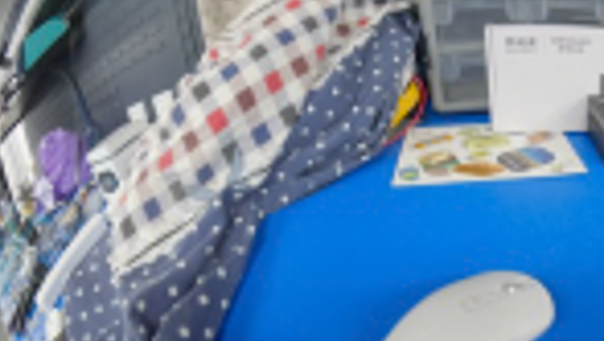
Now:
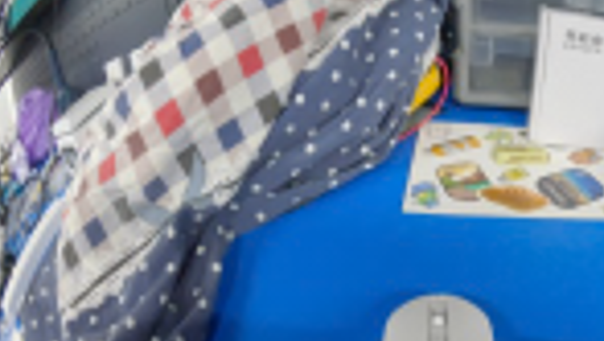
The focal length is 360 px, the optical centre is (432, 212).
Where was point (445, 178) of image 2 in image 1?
[424, 162]
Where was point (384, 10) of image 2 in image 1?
[367, 42]
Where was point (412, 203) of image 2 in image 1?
[400, 179]
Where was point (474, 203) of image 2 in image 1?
[446, 176]
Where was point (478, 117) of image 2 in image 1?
[453, 121]
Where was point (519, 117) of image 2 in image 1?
[485, 117]
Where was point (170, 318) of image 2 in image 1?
[213, 264]
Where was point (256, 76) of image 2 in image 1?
[278, 92]
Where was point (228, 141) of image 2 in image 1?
[259, 139]
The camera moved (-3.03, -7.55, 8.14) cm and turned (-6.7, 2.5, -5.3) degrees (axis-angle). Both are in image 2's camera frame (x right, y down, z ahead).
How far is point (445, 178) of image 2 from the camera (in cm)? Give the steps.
Match in image 1: (424, 162)
Lens distortion: small
With the camera's turn undone = (424, 162) rotated by (6.7, -2.5, 5.3) degrees = (415, 117)
Disparity in y = 117 - 178 = -61 px
Pixels from centre = 117 - 212 = -95 px
Depth = (focal length · move down - pixels from centre · move ahead) / disparity = (360 · (-7.55) - (-95) · 8.14) / (-61) = (-2718 - (-773.3)) / (-61) = -1944.7 / (-61) = 31.9 cm
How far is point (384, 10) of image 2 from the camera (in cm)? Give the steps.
Match in image 1: (367, 42)
Lens distortion: too large to triangulate
Depth ≈ 28.5 cm
